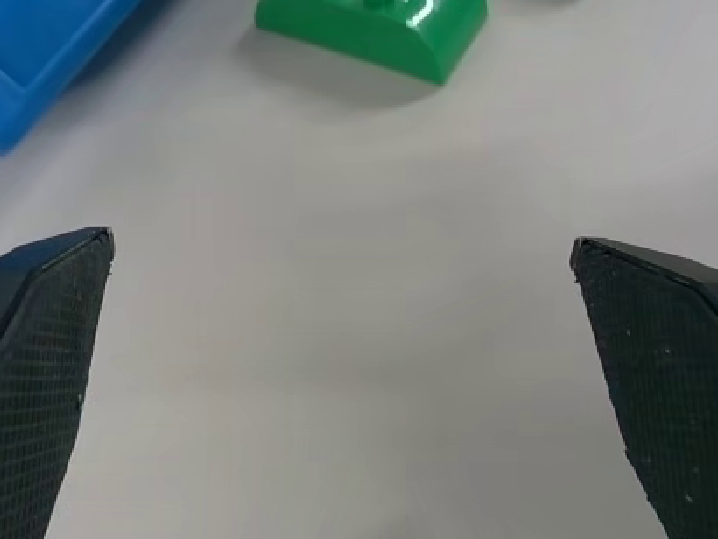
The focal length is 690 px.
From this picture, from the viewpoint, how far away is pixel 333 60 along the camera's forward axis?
0.204 meters

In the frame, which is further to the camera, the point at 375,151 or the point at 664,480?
the point at 375,151

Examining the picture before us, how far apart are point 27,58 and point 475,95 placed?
0.119 m

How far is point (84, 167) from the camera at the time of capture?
0.190m

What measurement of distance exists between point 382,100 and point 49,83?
3.52 inches

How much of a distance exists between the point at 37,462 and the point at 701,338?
7.2 centimetres

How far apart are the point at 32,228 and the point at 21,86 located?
0.040 m

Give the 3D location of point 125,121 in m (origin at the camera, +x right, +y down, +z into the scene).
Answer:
(-0.069, -0.044, 0.198)

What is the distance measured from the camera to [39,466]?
2.87 inches

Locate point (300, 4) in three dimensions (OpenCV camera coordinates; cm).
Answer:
(-1.7, -7.7, 19.4)

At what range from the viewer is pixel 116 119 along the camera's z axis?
199 mm

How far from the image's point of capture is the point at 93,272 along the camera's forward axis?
9.3 centimetres

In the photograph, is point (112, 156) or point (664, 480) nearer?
point (664, 480)

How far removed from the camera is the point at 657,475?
0.087 m

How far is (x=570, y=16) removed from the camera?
0.683 feet

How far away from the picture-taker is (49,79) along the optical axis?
162 millimetres

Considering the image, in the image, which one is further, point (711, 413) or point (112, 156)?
point (112, 156)

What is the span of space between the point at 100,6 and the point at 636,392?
0.154 metres

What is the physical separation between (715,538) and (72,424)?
7.2cm

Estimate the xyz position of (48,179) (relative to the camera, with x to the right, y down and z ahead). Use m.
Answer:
(-0.088, -0.025, 0.188)

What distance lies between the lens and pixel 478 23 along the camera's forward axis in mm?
199
